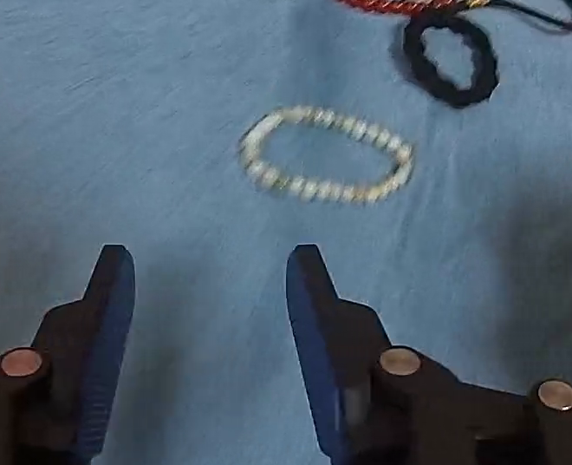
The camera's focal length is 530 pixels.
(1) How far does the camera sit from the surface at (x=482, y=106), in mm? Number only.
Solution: 241
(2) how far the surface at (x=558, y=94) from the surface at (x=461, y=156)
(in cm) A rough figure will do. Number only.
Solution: 9
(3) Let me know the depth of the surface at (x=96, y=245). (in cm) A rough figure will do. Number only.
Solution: 17
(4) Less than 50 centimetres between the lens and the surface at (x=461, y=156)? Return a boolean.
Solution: True
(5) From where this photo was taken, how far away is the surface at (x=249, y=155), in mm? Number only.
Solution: 198
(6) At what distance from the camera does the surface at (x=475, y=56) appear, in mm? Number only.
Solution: 250
